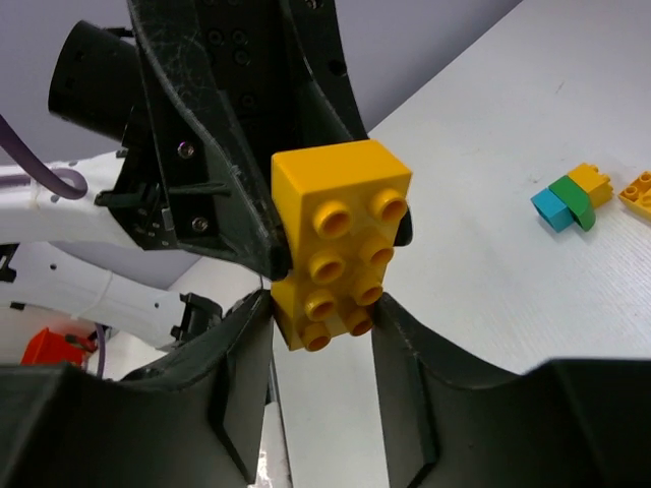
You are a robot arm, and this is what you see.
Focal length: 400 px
<question>Estimate how far from the lens the spot at 311,394 is. No need to be exact.</question>
<answer>approximately 0.51m</answer>
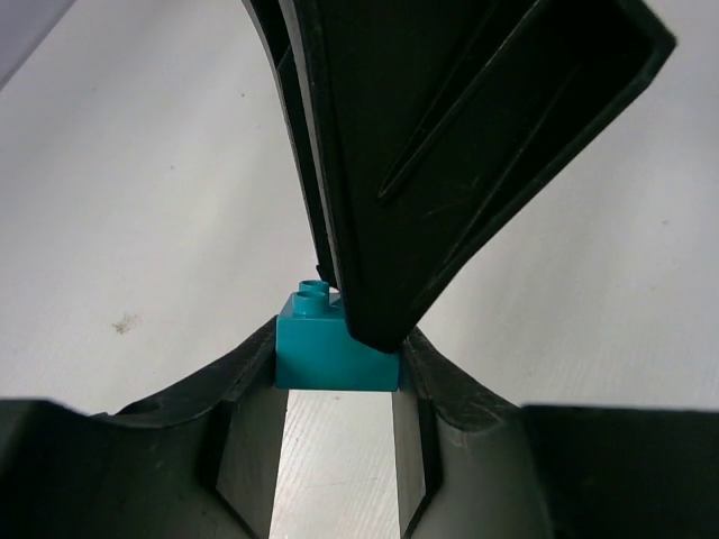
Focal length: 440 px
<question>Estimate how far from the lens the spot at 519,395 is. No need to be exact.</question>
<answer>approximately 0.30m</answer>
